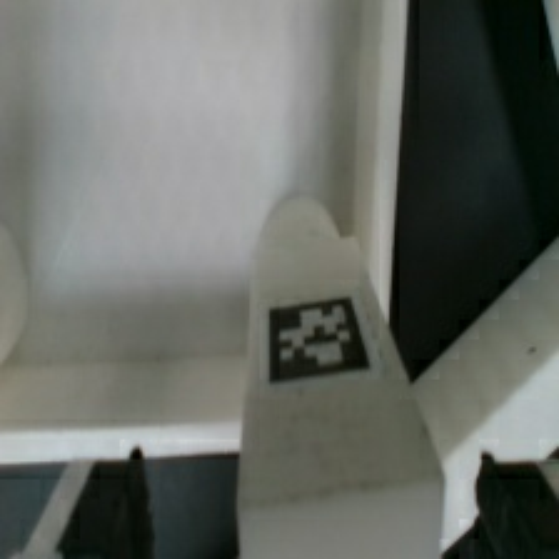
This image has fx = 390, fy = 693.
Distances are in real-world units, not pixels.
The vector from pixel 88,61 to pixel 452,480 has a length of 145 millimetres.
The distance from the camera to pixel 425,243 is 150 millimetres.
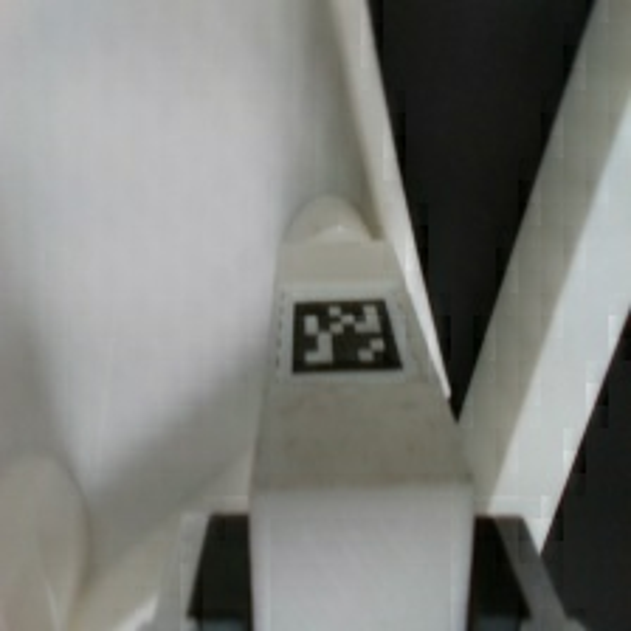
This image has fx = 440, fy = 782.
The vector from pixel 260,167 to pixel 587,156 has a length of 99 millimetres.
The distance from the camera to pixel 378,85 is 137 millimetres.
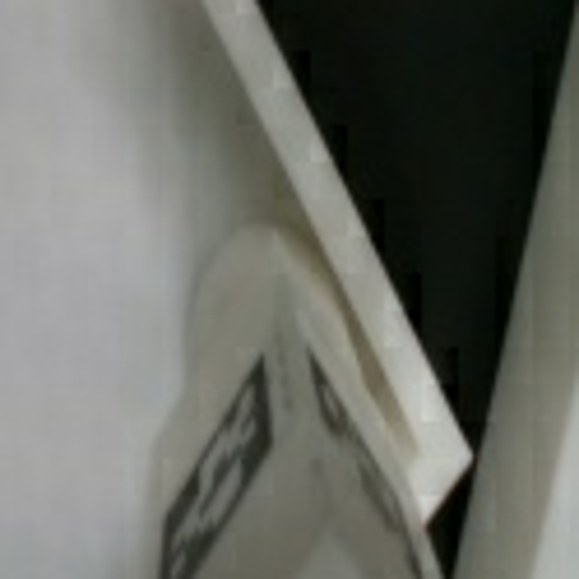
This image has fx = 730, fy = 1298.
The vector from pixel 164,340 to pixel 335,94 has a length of 46 millimetres.
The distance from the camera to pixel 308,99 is 150 millimetres.
